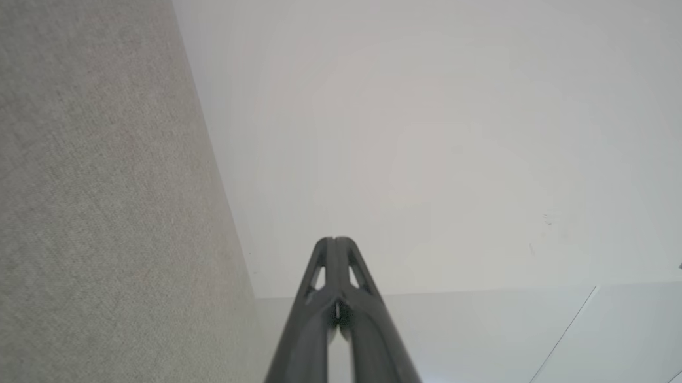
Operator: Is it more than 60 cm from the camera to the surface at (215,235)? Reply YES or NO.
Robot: NO
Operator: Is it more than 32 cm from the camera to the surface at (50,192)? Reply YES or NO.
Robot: NO
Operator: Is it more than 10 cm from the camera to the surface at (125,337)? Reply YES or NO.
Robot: YES
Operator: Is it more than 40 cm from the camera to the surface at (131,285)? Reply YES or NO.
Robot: NO
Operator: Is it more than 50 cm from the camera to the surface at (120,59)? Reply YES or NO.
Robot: NO
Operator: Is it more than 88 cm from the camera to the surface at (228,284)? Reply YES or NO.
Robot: NO
